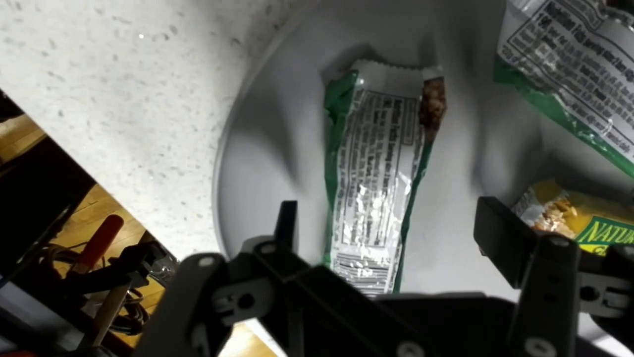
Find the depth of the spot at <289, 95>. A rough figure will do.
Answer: Approximately 15 cm
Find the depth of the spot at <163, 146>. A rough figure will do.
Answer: Approximately 17 cm
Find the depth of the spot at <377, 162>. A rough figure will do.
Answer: Approximately 14 cm
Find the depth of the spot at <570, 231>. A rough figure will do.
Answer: Approximately 16 cm
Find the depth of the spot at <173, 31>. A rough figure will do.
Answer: Approximately 14 cm
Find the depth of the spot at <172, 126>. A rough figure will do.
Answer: Approximately 16 cm
